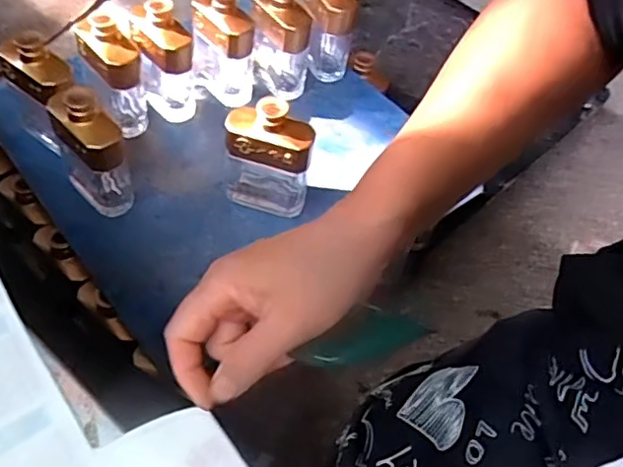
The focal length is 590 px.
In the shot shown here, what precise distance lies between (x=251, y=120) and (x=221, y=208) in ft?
0.491

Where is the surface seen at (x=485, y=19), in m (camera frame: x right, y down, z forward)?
(0.098, -0.122, 0.356)

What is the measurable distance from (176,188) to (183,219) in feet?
0.172

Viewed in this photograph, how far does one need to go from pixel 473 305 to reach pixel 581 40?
839mm

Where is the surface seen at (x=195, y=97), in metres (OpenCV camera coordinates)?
(-0.186, -0.217, 0.949)

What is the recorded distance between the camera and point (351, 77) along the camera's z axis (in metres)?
1.040

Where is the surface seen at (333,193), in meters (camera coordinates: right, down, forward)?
(0.031, -0.057, 0.873)

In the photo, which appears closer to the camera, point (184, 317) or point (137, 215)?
point (184, 317)

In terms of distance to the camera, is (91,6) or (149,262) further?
(91,6)

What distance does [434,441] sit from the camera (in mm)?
358

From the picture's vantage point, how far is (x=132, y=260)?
30.39 inches

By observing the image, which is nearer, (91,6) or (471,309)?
(471,309)

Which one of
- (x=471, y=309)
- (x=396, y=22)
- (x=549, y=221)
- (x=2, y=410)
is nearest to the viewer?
(x=2, y=410)

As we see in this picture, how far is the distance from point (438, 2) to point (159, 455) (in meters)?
1.434

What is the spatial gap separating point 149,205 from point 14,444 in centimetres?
55.0

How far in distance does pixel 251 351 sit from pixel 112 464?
0.327 ft

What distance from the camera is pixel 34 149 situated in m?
0.835

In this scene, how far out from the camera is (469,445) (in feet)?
1.059

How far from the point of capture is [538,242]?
4.099 feet

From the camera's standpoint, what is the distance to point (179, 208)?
2.722 feet

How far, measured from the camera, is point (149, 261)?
30.62 inches

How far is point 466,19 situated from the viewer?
4.990 ft

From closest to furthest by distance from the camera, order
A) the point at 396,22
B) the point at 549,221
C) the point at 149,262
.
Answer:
1. the point at 149,262
2. the point at 549,221
3. the point at 396,22
